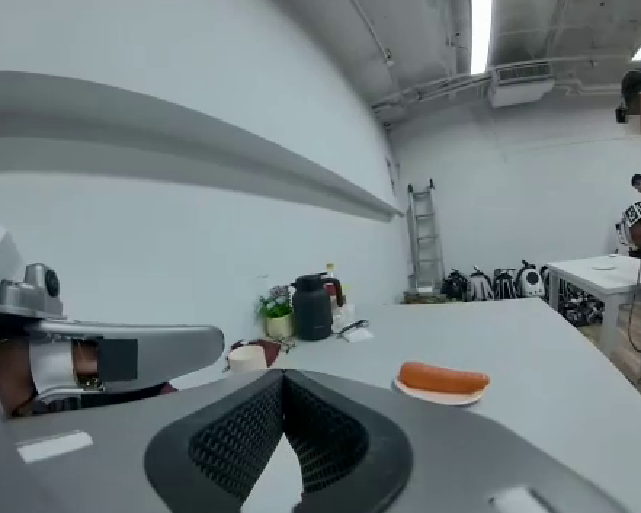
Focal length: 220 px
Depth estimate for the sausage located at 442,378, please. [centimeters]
35.7 centimetres
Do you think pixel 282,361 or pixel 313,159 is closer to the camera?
Pixel 282,361
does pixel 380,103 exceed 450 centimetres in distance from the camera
No
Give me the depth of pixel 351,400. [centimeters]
7.9 centimetres
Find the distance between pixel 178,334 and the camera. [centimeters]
10.3 centimetres
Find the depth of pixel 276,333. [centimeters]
75.7 centimetres
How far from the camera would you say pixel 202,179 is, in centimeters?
62.2 centimetres
